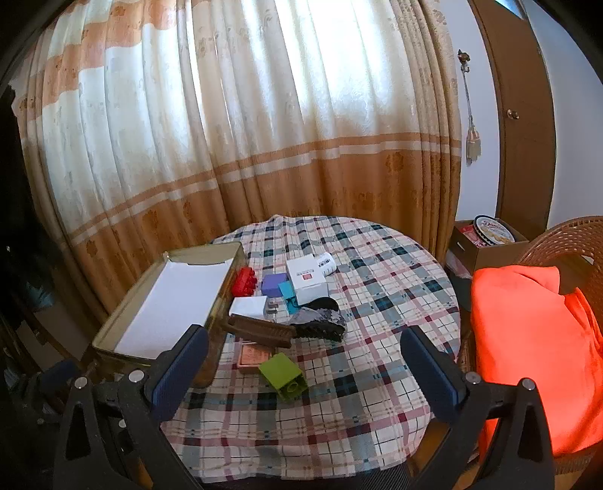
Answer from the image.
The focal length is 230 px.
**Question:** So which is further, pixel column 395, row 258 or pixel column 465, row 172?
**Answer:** pixel column 465, row 172

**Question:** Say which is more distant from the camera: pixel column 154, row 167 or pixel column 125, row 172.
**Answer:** pixel column 154, row 167

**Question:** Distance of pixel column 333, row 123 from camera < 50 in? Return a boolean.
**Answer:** true

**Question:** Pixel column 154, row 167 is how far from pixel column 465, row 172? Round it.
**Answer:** about 54 in

